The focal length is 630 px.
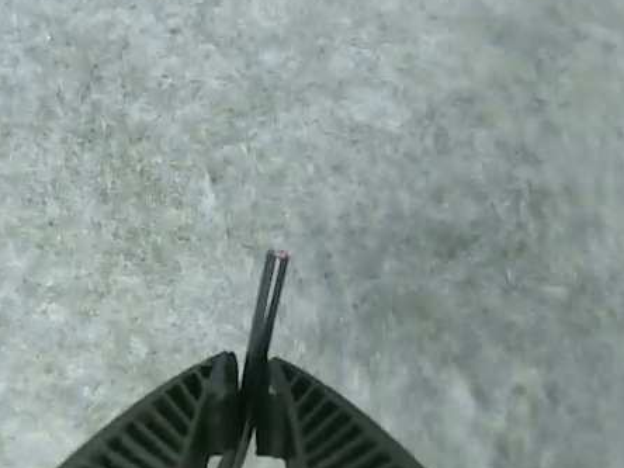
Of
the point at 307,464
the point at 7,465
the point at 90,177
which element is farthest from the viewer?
the point at 90,177

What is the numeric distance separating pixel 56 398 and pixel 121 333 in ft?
0.087

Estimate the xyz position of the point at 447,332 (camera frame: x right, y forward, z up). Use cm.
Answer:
(4.2, 19.5, -3.0)

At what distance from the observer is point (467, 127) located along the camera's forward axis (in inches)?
8.24

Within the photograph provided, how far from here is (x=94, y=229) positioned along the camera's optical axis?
19.7 centimetres

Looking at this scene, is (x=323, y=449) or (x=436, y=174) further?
(x=436, y=174)

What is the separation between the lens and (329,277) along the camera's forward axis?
0.647 feet

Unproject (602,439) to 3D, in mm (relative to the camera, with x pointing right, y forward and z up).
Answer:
(87, 191, -62)

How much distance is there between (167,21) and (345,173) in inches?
3.04

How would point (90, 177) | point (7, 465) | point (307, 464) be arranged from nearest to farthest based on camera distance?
point (307, 464), point (7, 465), point (90, 177)

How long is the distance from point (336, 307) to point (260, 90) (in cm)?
7.5

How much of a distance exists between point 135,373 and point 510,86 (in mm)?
151

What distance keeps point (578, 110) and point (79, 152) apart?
0.529ft

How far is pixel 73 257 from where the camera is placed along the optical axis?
0.195 metres

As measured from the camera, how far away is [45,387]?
0.186 metres

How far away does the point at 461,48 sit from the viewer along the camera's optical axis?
0.215 metres

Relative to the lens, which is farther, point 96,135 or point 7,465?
point 96,135

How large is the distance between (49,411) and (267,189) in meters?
0.094

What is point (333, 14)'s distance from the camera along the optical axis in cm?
21.5

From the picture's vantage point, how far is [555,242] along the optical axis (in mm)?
203

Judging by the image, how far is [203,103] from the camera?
0.207m

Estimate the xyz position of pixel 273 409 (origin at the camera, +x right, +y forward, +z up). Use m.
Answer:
(-0.007, 0.118, -0.033)
